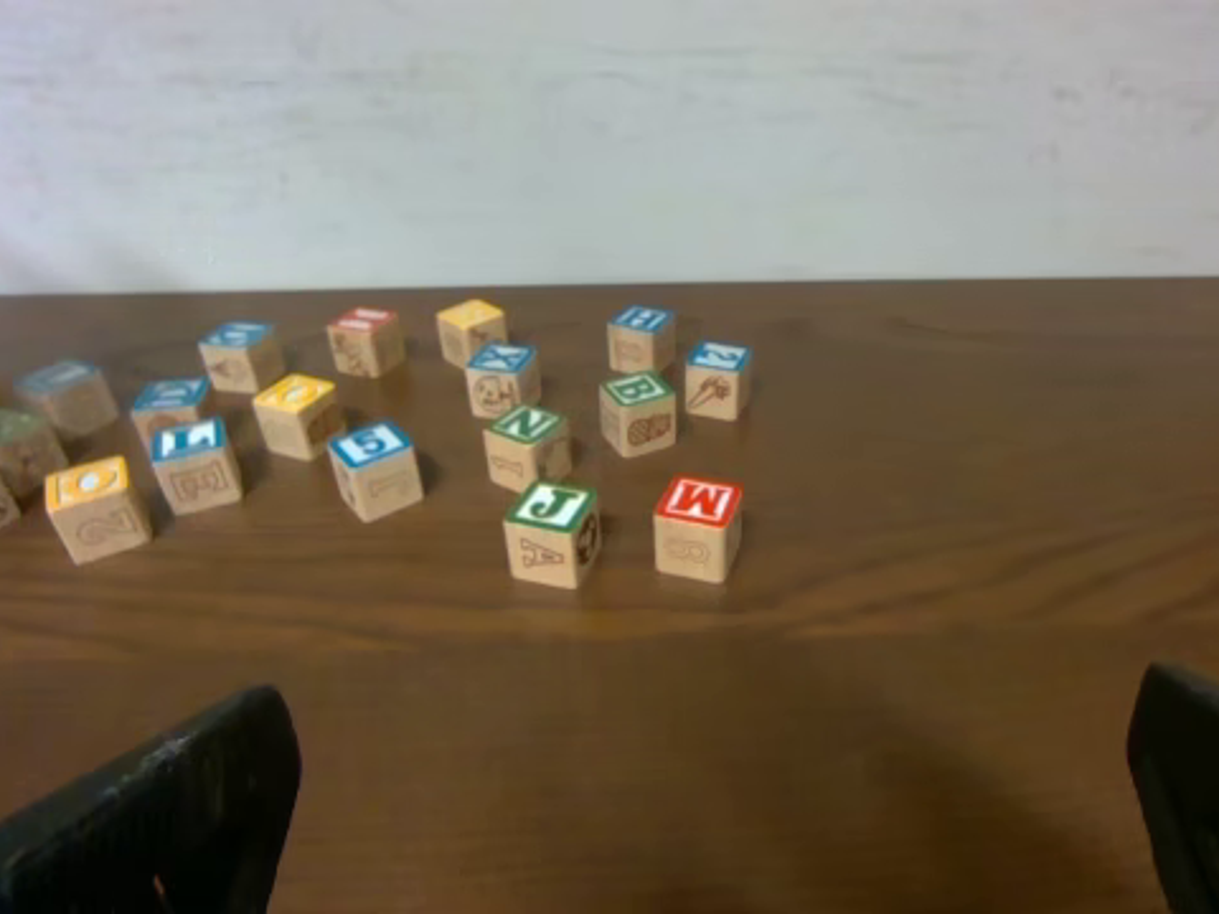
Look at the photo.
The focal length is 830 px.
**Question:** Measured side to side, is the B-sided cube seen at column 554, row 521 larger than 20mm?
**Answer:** yes

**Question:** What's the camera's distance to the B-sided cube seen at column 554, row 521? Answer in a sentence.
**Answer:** The camera is 327mm from the B-sided cube seen at column 554, row 521.

